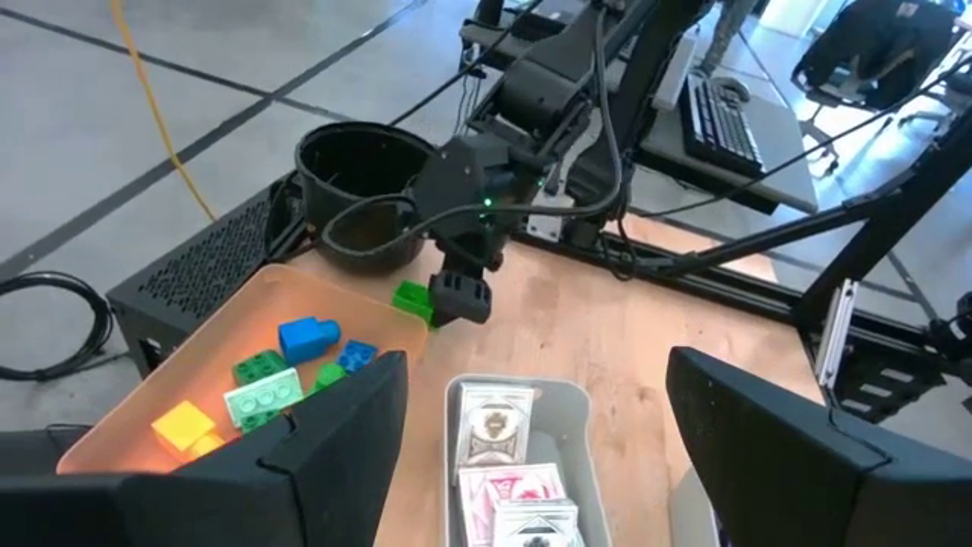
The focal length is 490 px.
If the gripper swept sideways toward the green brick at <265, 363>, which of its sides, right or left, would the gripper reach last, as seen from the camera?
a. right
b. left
b
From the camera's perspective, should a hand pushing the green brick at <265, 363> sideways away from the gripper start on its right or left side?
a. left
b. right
b
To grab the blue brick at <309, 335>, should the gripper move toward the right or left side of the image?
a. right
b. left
b
